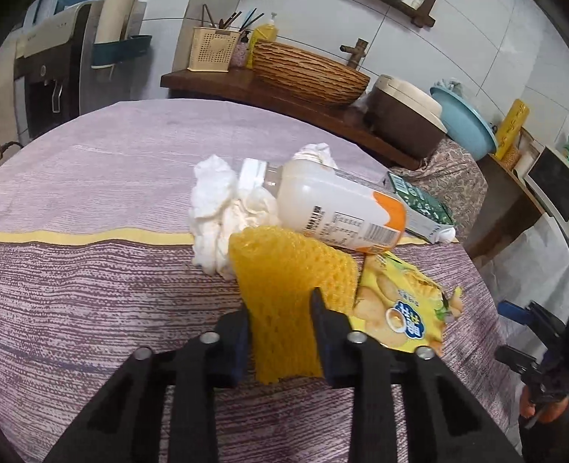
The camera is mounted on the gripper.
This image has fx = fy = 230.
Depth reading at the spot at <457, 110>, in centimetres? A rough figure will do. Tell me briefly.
52 cm.

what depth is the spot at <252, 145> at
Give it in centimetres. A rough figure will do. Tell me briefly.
Looks like 27 cm.

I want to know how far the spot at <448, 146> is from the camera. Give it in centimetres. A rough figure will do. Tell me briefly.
57 cm.

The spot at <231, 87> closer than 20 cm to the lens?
no

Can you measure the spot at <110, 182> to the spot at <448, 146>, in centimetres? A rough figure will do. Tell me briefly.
About 84 cm apart.

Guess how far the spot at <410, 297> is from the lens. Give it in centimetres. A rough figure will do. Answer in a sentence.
That's 18 cm.

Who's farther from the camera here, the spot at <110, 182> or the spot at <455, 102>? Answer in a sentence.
The spot at <455, 102> is more distant.

